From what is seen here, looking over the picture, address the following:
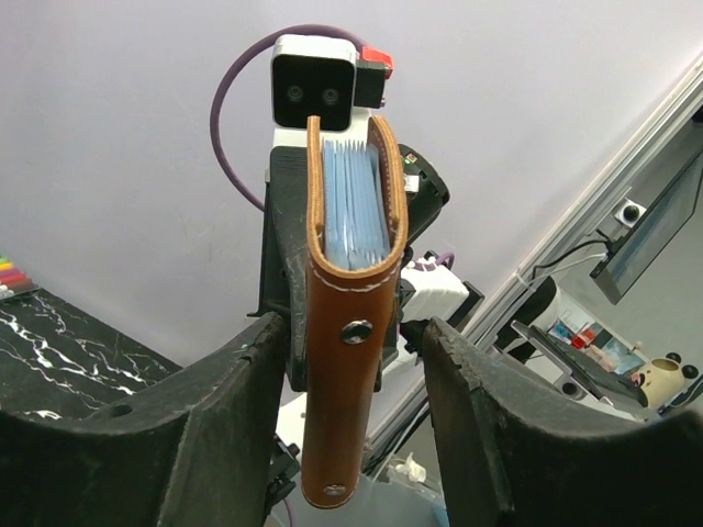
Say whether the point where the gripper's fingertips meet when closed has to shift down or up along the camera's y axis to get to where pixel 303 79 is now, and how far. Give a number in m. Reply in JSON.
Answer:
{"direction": "up", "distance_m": 0.111}

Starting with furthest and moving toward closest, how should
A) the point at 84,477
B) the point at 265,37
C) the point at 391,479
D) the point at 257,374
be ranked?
the point at 391,479 > the point at 265,37 > the point at 257,374 > the point at 84,477

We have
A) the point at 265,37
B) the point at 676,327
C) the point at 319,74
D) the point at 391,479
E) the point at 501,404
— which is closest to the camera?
the point at 501,404

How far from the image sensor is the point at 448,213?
0.769 metres

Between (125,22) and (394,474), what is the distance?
88.8 centimetres

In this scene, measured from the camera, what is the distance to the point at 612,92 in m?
0.722

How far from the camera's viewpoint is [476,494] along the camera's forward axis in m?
0.079

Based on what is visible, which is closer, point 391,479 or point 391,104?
point 391,104

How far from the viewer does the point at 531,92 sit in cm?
71.6

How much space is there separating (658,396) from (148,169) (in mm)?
2907

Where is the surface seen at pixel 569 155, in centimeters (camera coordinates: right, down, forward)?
(34.8, -17.3, 75.0)

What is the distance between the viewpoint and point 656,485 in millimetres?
37

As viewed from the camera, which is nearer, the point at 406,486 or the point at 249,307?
the point at 249,307

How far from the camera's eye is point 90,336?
0.718m

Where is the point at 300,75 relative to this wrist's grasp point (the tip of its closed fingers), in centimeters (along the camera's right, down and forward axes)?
(-2.5, -11.3, 8.8)

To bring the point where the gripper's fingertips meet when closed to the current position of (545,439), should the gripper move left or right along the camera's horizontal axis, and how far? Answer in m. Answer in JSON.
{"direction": "right", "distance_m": 0.021}

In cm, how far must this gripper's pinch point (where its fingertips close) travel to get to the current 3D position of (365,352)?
4.2

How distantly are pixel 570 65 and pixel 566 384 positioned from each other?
1.810 feet

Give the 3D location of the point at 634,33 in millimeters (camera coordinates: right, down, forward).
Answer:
(422, -343, 696)

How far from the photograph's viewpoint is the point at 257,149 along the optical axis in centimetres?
72.2

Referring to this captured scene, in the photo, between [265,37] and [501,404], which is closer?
[501,404]

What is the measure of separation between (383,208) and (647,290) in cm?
374.8

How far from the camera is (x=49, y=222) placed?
74.1 cm

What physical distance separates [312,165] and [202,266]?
698 mm

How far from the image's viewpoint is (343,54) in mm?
234

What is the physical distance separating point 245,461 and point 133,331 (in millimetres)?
772

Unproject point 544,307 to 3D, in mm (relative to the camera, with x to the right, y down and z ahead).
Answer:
(316, 73, 770)
